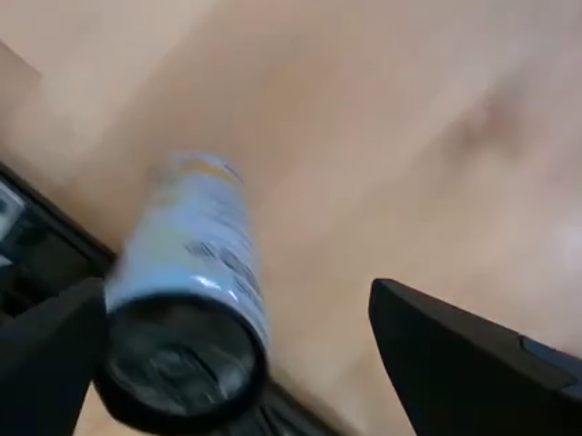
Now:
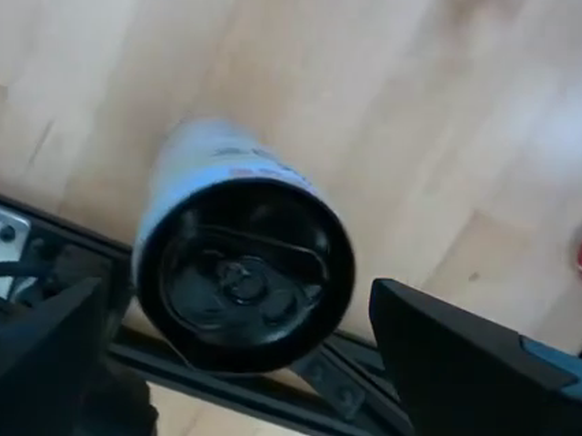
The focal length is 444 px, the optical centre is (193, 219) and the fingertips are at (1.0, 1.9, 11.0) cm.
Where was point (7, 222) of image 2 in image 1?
[3, 196]
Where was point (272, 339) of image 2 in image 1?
[183, 414]
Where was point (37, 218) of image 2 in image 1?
[31, 199]
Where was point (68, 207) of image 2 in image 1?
[63, 195]
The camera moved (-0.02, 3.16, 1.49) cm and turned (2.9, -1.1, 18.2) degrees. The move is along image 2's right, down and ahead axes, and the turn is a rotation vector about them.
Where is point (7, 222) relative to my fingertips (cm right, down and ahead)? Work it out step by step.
In image 1: (3, 196)
Lens distortion: small
With the camera's turn undone = (3, 196) rotated by (-2.9, 1.1, -18.2) degrees = (18, 277)
Parallax in y = 277 - 222 = 55 px
Pixels from centre = 277 - 219 = 58 px
Depth = (focal length × move down - pixels from centre × move ahead) / parallax = (444 × 3.16 - 58 × 1.49) / 55 = (1403.04 - 86.42) / 55 = 1316.62 / 55 = 23.9 cm
Right of the camera = (x - centre x) × depth / focal length = (7 - 193) × 23.9 / 444 = -10.0 cm
Down from the camera = (y - centre y) × depth / focal length = (222 - 219) × 23.9 / 444 = 0.2 cm
Offset = (right, down, depth) - fingertips = (-10.0, 0.2, 23.9) - (1.0, 1.9, 11.0) = (-11.0, -1.7, 12.9) cm
Between the fingers? no
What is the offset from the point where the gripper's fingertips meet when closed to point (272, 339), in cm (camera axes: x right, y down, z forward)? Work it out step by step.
In image 1: (183, 414)
Lens distortion: small
With the camera's turn undone = (183, 414) rotated by (-2.9, 1.1, -18.2) degrees = (258, 433)
Parallax in y = 433 - 339 = 94 px
Pixels from centre = 433 - 219 = 214 px
Depth = (focal length × move down - pixels from centre × move ahead) / parallax = (444 × 3.16 - 214 × 1.49) / 94 = (1403.04 - 318.86) / 94 = 1084.18 / 94 = 11.5 cm
Right of the camera = (x - centre x) × depth / focal length = (272 - 193) × 11.5 / 444 = 2.0 cm
Down from the camera = (y - centre y) × depth / focal length = (339 - 219) × 11.5 / 444 = 3.1 cm
Offset = (right, down, depth) - fingertips = (2.0, 3.1, 11.5) - (1.0, 1.9, 11.0) = (1.0, 1.2, 0.5) cm
Between the fingers? maybe
